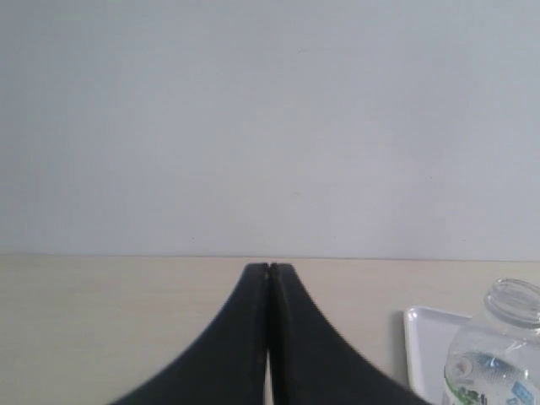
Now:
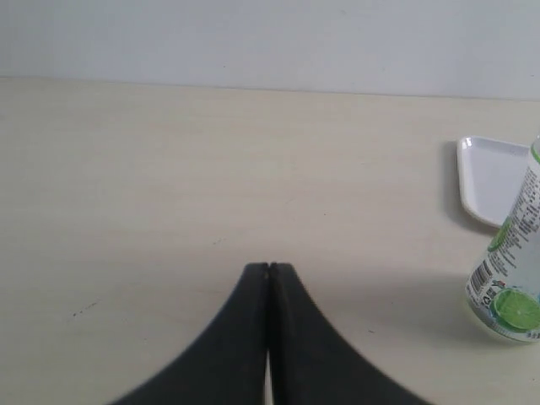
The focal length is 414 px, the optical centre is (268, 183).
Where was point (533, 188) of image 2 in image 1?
out of view
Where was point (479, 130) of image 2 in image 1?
[423, 296]
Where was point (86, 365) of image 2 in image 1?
out of view
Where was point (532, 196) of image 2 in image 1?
out of view
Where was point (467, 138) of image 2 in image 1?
[412, 309]
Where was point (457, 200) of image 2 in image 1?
[406, 379]
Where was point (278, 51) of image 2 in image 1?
[243, 226]
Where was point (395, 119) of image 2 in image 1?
[349, 286]
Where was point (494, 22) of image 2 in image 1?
[423, 201]
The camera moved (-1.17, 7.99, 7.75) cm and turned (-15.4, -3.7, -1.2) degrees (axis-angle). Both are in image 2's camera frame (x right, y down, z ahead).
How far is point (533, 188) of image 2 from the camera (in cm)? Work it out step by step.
Match in image 1: out of view, so can't triangulate
Depth: about 26.0 cm
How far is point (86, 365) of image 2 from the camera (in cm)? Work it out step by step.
Match in image 1: out of view, so can't triangulate
Depth: about 27.9 cm
